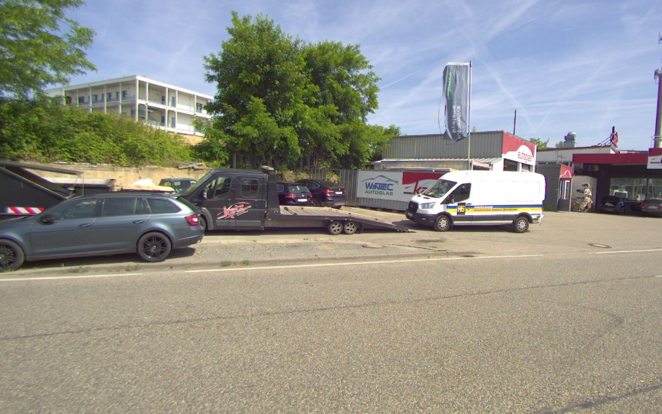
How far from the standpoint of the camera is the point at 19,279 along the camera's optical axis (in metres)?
6.91

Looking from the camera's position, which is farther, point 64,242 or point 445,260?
point 445,260

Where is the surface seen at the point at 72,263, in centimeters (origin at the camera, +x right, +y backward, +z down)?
(-544, -842, 115)

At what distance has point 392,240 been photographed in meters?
12.5

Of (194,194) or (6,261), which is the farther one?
(194,194)

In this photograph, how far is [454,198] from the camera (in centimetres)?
1624

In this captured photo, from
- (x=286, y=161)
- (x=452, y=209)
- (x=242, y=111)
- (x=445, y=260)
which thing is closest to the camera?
(x=445, y=260)

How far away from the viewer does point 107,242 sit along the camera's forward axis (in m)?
8.46

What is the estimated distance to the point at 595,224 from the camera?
64.8 ft

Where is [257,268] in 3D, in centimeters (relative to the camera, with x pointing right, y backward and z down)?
(-156, -838, 125)

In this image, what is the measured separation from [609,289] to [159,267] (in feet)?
28.5

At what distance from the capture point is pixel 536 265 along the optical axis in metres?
9.40

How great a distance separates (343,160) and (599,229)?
15.8m

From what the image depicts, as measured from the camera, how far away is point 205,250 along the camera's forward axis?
9805 millimetres

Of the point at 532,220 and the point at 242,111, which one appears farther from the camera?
the point at 242,111

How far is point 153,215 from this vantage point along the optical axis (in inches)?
347

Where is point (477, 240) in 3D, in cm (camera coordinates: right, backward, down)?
(523, -1373, 113)

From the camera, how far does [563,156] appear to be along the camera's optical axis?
122 feet

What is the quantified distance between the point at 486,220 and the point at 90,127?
1754 centimetres

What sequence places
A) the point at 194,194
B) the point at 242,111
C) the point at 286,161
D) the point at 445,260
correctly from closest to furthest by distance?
the point at 445,260, the point at 194,194, the point at 242,111, the point at 286,161

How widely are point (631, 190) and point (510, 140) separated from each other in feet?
58.0

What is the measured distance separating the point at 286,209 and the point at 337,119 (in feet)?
48.4

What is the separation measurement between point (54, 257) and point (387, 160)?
59.3 feet
